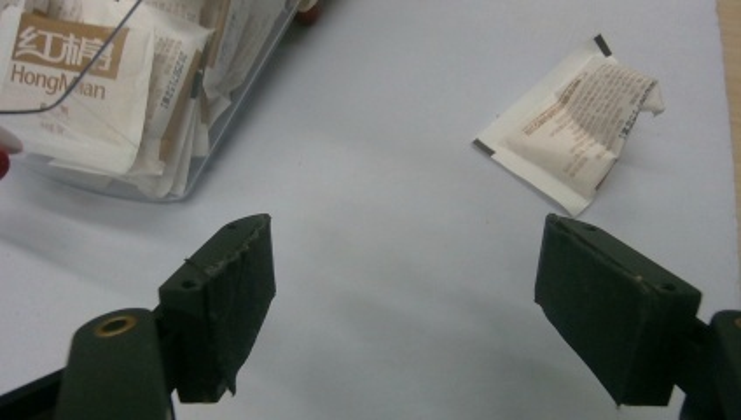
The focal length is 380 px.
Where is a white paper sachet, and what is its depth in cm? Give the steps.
Pixel: (556, 137)
Edge pixels: (526, 180), (616, 64)
Span in pixels = √((616 − 526)² + (180 − 64)²) = 147 px
True span ≈ 5.4 cm
Depth = focal length × true span ÷ span in pixels = 380 × 5.4 ÷ 147 = 14.0 cm
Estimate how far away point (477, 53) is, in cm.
18.8
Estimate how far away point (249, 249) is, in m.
0.08
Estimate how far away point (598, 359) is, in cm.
7.4
